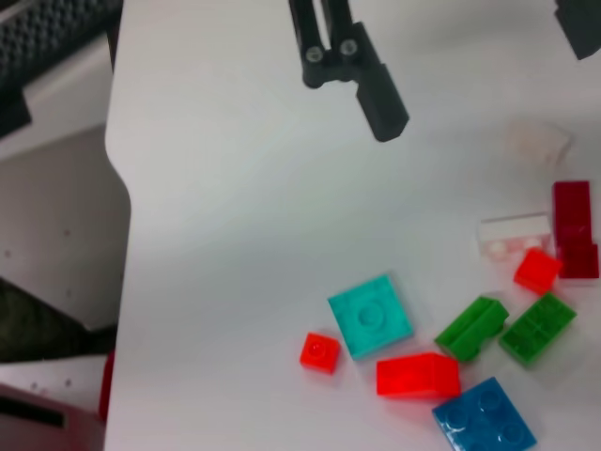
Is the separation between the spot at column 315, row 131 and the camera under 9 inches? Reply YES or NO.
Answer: NO
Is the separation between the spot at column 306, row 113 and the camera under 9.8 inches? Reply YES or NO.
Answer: NO
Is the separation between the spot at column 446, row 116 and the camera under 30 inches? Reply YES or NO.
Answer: YES
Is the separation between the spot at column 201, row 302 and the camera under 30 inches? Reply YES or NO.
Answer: YES
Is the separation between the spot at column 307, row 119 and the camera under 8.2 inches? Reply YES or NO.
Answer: NO
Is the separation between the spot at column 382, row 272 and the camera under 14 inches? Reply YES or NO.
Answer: YES
